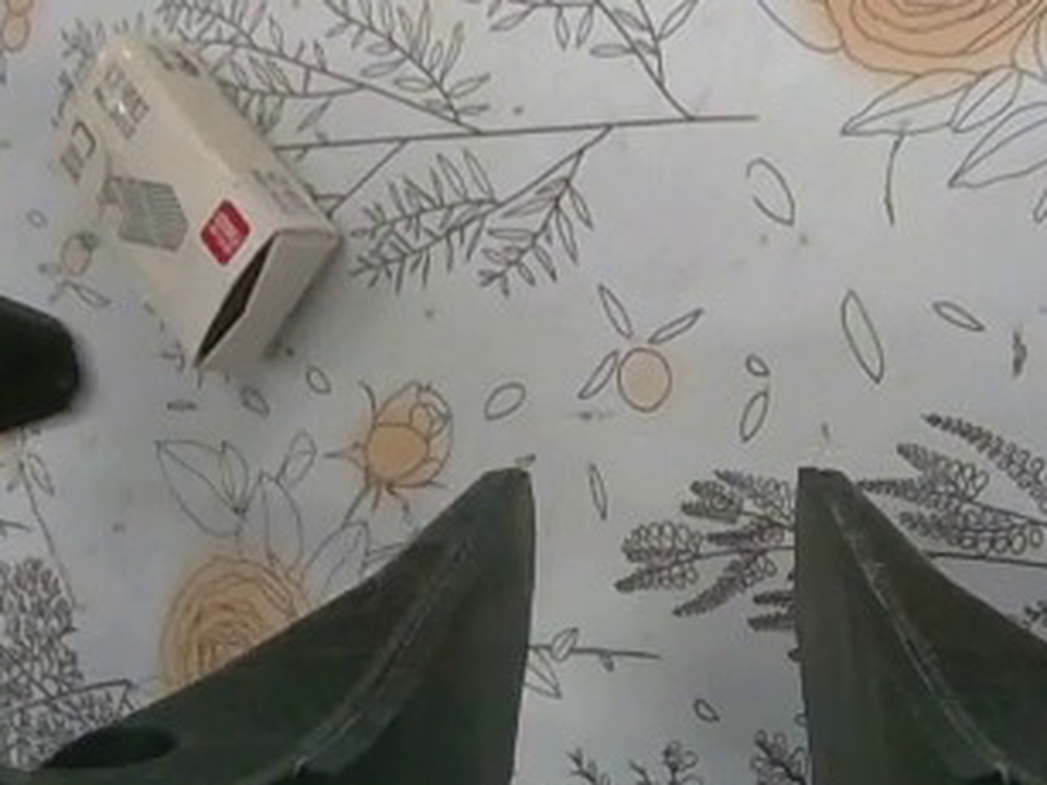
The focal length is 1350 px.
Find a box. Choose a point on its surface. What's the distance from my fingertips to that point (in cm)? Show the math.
Where the fingertips would meet: pixel (660, 505), depth ≈ 14.9 cm
Box: pixel (182, 182), depth ≈ 22.3 cm
Ahead = object depth - fingertip depth = 22.3 - 14.9 = 7.4 cm
Right of the fingertips ≈ -8.0 cm
Down from the fingertips ≈ -4.4 cm
Distance = sqrt(ahead^2 + right^2 + down^2) = sqrt(7.4^2 + (-8.0)^2 + (-4.4)^2) = 11.8 cm
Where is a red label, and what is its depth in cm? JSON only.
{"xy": [230, 230], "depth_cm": 21.7}
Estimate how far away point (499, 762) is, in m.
0.12
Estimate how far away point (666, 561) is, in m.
0.20
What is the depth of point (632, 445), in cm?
20.0
